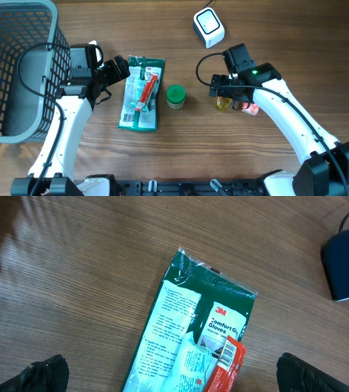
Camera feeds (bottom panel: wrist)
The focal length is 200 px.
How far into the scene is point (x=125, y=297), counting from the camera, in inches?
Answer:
10
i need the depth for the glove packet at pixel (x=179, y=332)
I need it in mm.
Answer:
244
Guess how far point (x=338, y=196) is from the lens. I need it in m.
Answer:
0.42
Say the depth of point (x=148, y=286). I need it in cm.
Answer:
26
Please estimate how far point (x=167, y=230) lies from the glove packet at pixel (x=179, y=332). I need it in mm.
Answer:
139
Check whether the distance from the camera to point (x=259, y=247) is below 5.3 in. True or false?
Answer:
False
